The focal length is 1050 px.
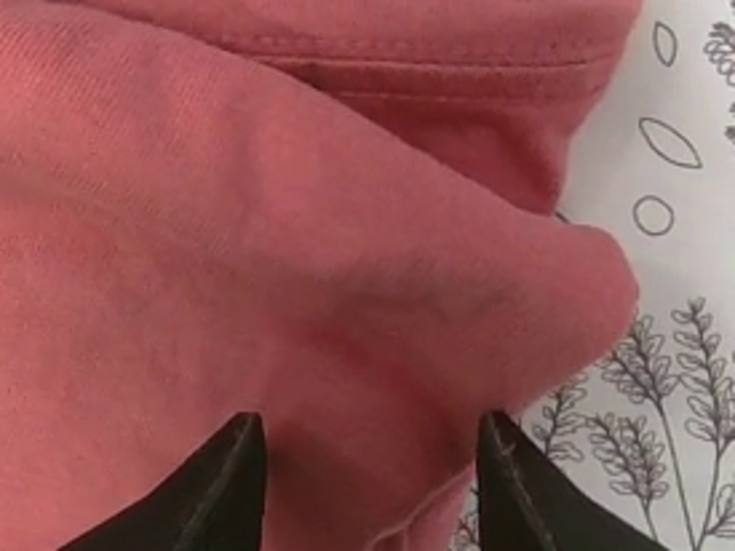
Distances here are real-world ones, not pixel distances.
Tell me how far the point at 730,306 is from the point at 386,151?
0.212ft

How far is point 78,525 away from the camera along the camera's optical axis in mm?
156

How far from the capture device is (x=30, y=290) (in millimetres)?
145

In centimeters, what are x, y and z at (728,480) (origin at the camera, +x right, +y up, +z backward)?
(5.9, -3.3, -16.9)

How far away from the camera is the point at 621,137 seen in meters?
0.161

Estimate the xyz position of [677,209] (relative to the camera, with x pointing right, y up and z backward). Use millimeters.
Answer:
(48, 10, -162)

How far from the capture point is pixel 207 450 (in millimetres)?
127

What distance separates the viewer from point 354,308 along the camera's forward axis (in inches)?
5.45

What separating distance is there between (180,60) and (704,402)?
3.81 inches

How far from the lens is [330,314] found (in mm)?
140

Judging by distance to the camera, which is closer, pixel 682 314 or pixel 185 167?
pixel 185 167

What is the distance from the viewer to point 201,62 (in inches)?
5.25

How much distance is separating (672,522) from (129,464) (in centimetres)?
8.8

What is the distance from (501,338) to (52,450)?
0.067 meters

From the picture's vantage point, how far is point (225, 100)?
132mm

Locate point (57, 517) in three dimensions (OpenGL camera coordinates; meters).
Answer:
(-0.046, -0.036, -0.156)

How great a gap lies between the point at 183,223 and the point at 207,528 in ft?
0.150

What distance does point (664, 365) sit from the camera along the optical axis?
0.546ft

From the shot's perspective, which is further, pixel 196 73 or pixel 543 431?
pixel 543 431
